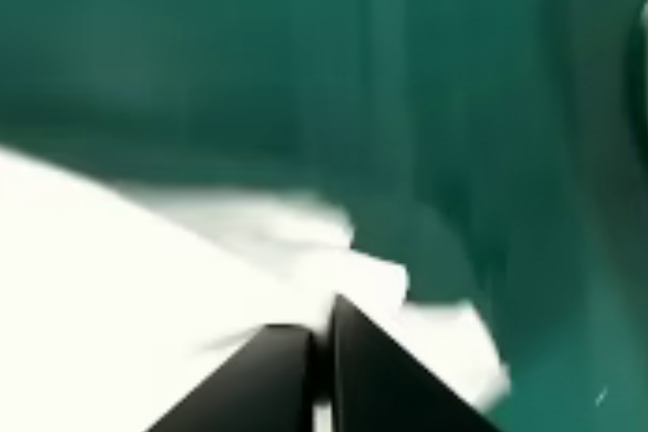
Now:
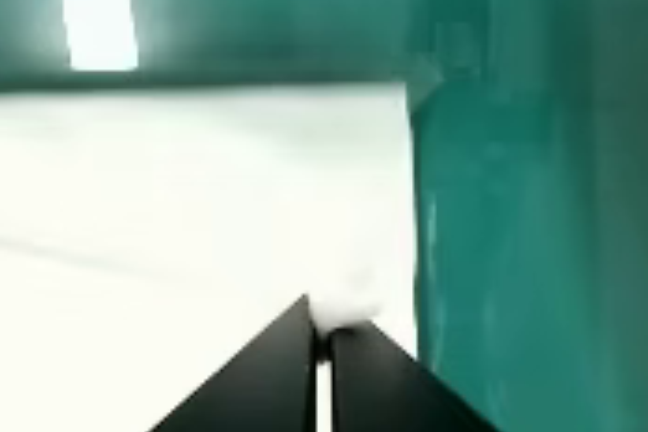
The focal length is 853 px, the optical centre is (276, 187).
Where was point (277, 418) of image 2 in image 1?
on the gripper
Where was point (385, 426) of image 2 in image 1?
on the gripper
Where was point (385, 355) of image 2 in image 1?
on the gripper
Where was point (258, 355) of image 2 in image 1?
on the gripper
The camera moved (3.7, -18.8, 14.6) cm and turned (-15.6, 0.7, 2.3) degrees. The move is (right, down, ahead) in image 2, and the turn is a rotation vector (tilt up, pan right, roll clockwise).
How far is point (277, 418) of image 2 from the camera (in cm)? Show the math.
Same point in image 1: it moves with the camera, so can't triangulate
Depth by eye: about 11.4 cm
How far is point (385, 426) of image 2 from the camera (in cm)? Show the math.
Same point in image 1: it moves with the camera, so can't triangulate
Depth by eye: about 11.1 cm
